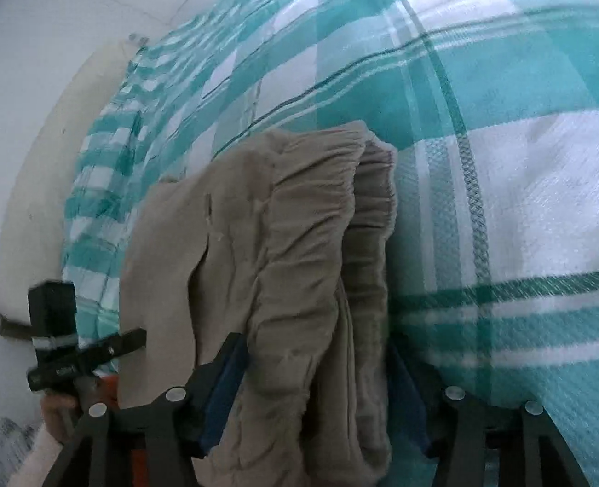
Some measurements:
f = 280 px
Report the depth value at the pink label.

This photo doesn't show any pink label.

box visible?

no

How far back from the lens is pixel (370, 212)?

0.115 m

